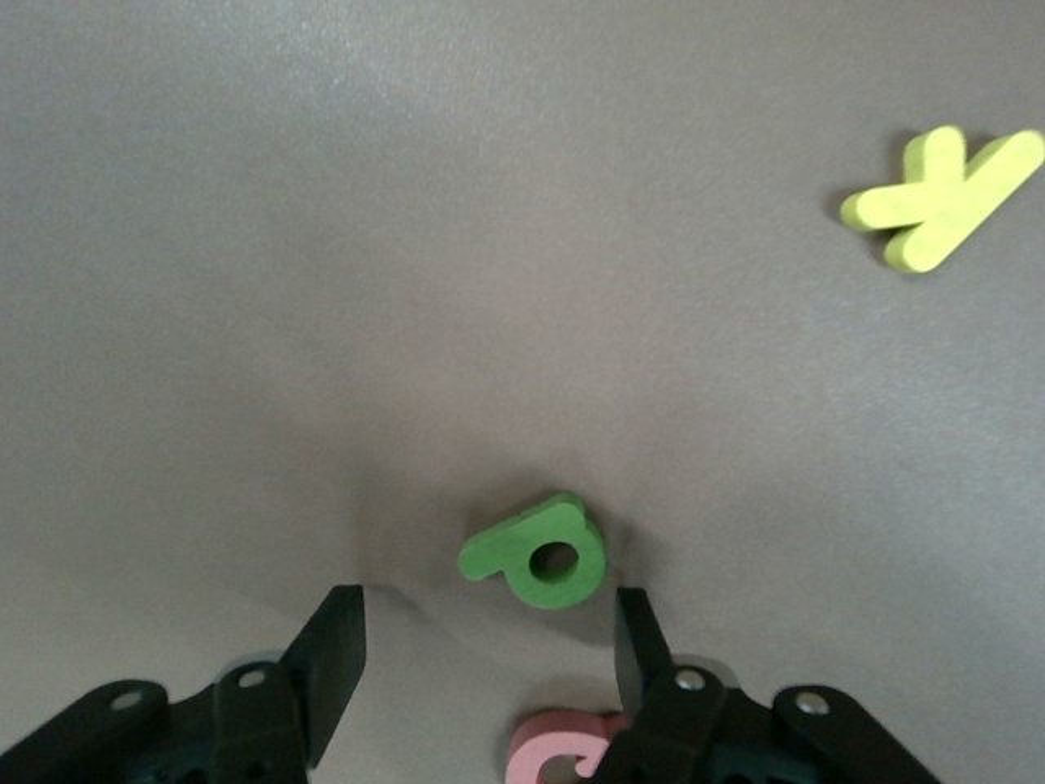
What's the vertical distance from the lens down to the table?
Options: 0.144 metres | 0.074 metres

0.144 metres

